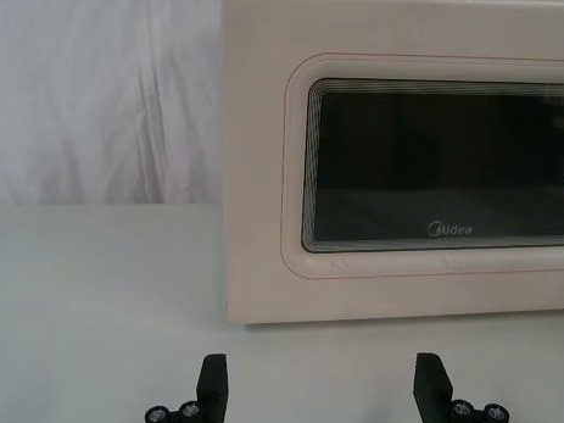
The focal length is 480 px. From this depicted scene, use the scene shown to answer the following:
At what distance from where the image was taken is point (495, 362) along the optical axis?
35.6 centimetres

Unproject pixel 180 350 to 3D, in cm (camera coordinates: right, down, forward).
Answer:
(-7.7, 10.6, 37.1)

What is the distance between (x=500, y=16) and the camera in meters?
0.294

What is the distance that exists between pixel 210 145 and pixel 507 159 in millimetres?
431

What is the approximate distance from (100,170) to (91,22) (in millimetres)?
194

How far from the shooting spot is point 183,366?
0.356m

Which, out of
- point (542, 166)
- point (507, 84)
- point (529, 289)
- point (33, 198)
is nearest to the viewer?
point (507, 84)

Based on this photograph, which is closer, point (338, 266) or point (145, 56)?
point (338, 266)

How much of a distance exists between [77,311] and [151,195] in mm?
303

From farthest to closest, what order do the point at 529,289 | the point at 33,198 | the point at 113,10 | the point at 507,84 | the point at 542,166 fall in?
the point at 33,198 > the point at 113,10 > the point at 529,289 > the point at 542,166 > the point at 507,84

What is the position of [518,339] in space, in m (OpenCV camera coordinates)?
(0.188, 0.102, 0.379)

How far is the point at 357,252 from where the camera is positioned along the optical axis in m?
0.361

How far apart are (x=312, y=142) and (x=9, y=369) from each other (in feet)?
0.885

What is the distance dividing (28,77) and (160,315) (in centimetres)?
40.6

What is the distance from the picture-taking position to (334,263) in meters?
0.358

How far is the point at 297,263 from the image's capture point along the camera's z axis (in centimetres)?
35.3

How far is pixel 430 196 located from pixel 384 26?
0.420 feet

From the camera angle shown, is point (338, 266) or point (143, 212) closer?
point (338, 266)

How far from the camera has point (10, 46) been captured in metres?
0.611

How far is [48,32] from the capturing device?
23.97 inches

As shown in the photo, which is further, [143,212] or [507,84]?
[143,212]

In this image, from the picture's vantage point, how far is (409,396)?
32.7 centimetres

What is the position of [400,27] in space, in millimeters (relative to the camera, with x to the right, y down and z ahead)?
(72, -112, 290)
